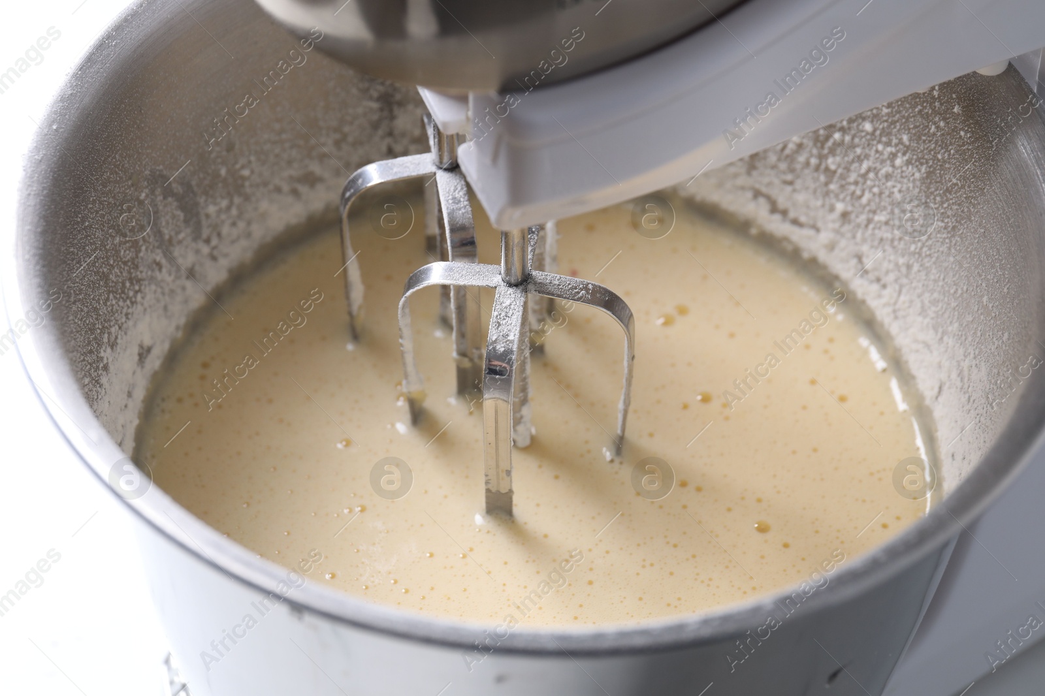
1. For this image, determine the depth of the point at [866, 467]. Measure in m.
That's 0.362 meters.
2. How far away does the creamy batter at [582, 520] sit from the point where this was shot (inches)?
Somewhere near 13.8 inches.
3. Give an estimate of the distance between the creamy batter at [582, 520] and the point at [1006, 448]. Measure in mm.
Roughly 106 millimeters.
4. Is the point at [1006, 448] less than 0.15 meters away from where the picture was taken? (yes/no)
No
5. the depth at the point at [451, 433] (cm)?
Roughly 36.7 centimeters.
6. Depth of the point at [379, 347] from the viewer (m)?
About 0.385 meters.
